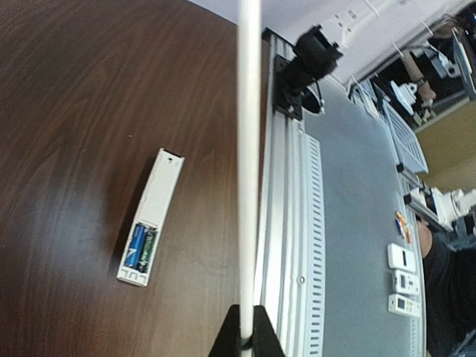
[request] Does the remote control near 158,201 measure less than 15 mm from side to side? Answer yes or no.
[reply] No.
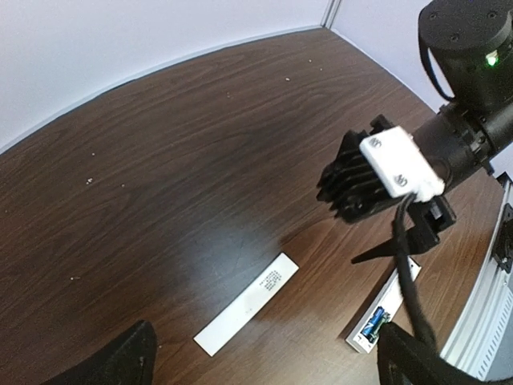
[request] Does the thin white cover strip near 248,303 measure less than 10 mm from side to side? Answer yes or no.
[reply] No.
